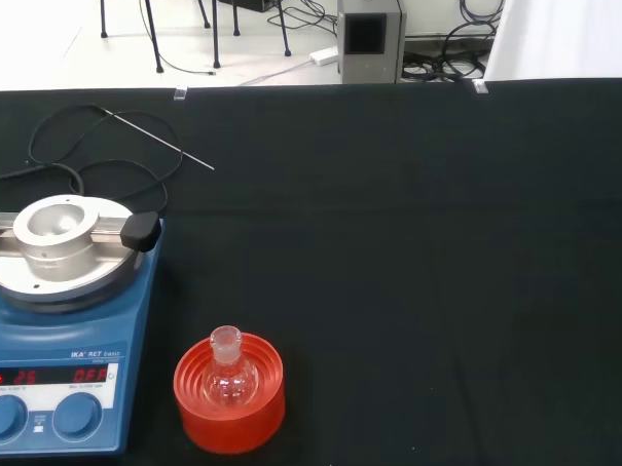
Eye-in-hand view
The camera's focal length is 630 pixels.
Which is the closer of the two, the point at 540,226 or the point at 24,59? the point at 540,226
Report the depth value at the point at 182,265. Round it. 72 centimeters
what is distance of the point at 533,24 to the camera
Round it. 177 centimeters
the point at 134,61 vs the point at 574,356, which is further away the point at 134,61
